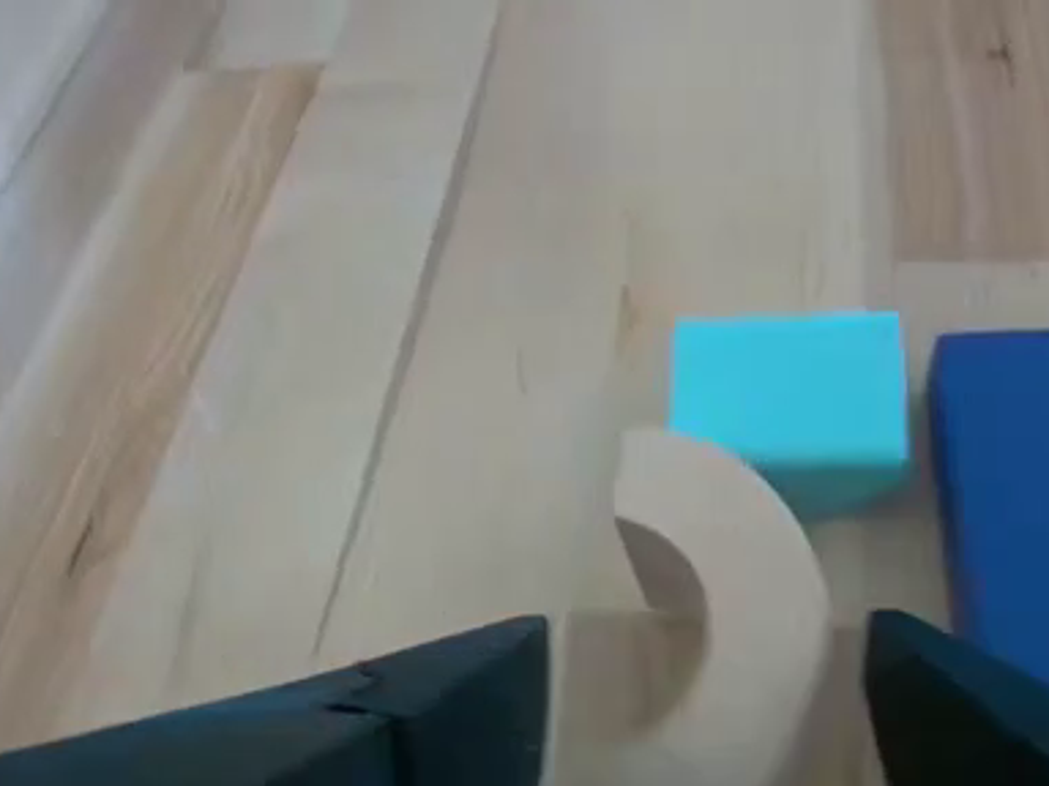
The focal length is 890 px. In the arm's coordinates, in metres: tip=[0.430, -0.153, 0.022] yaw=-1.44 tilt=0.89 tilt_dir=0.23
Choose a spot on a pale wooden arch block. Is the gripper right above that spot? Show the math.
Pale wooden arch block: at (722, 642)
Where the gripper would land: (705, 654)
Error right in the image ≈ 0.002 m
Error up in the image ≈ 0.001 m
Image right, in the arm's axes = (cos(yaw), sin(yaw)) = (cos(-1.44), sin(-1.44)) = (0.130, -0.991)
Image up, in the arm's axes = (-sin(yaw), cos(yaw)) = (0.991, 0.130)
Move = error right × image right + error up × image up = 0.002 × (0.130, -0.991) + 0.001 × (0.991, 0.130) = (0.001, -0.002) m
New position = tip + move = (0.430, -0.153) + (0.001, -0.002) = (0.431, -0.155) m
Length of the move = √(0.001² + (-0.002)²) = 0.002 m
Lined up (within 0.02 m)? 0.002 < 0.02, so yes
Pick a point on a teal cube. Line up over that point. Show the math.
Teal cube: at (785, 408)
Where the gripper would land: (705, 654)
Error right in the image ≈ 0.015 m
Error up in the image ≈ 0.041 m
Image right, in the arm's axes = (cos(yaw), sin(yaw)) = (cos(-1.44), sin(-1.44)) = (0.130, -0.991)
Image up, in the arm's axes = (-sin(yaw), cos(yaw)) = (0.991, 0.130)
Move = error right × image right + error up × image up = 0.015 × (0.130, -0.991) + 0.041 × (0.991, 0.130) = (0.043, -0.010) m
New position = tip + move = (0.430, -0.153) + (0.043, -0.010) = (0.473, -0.163) m
Length of the move = √(0.043² + (-0.010)²) = 0.044 m
Lined up to begin with (within 0.02 m)? 0.044 ≥ 0.02, so no
